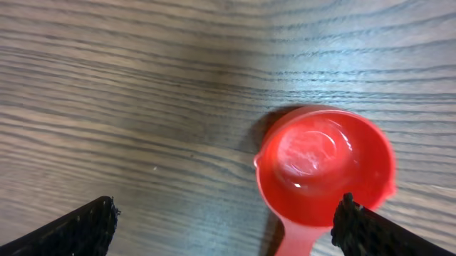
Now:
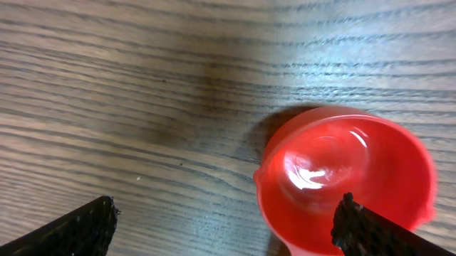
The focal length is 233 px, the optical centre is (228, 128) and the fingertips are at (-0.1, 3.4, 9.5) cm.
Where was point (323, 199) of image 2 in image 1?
[312, 184]
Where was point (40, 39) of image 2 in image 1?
[76, 51]
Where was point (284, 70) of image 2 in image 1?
[278, 77]
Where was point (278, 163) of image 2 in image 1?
[273, 152]
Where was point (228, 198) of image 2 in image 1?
[231, 185]
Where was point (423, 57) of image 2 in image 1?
[389, 67]
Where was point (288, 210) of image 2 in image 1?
[282, 192]
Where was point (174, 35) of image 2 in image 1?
[188, 48]
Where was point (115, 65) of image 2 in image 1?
[138, 72]
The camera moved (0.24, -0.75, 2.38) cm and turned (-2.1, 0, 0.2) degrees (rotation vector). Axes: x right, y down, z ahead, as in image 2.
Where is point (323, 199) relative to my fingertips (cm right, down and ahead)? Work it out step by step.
Match in image 1: (312, 184)
Lens distortion: small
With the camera's turn undone = (312, 184) rotated by (2.1, 0, -0.2) degrees = (312, 175)
Disparity in y = 175 - 199 = -24 px
Pixels from centre = 175 - 128 = 47 px
Depth = (focal length × move down - pixels from centre × move ahead) / disparity = (233 × (-0.75) - 47 × 2.38) / (-24) = (-174.75 - 111.86) / (-24) = -286.61 / (-24) = 11.9 cm
Right of the camera = (x - centre x) × depth / focal length = (323 - 228) × 11.9 / 233 = 4.9 cm
Down from the camera = (y - centre y) × depth / focal length = (199 - 128) × 11.9 / 233 = 3.6 cm
From the fingertips = (right, down, depth) - fingertips = (4.9, 3.6, 11.9) - (-0.1, 3.4, 9.5) = (5.0, 0.2, 2.4) cm
Between the fingers? no
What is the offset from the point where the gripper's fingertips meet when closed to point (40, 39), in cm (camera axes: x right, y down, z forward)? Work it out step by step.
Match in image 1: (76, 51)
Lens distortion: small
With the camera's turn undone = (76, 51) rotated by (2.1, 0, -0.2) degrees = (74, 42)
Disparity in x = 74 - 40 = 34 px
Pixels from centre = 74 - 228 = -154 px
Depth = (focal length × move right - pixels from centre × move ahead) / disparity = (233 × 0.24 - (-154) × 2.38) / 34 = (55.92 - (-366.52)) / 34 = 422.44 / 34 = 12.4 cm
Right of the camera ≈ -10.2 cm
Down from the camera ≈ -4.8 cm
From the fingertips = (right, down, depth) - fingertips = (-10.2, -4.8, 12.4) - (-0.1, 3.4, 9.5) = (-10.1, -8.2, 2.9) cm
Between the fingers? no
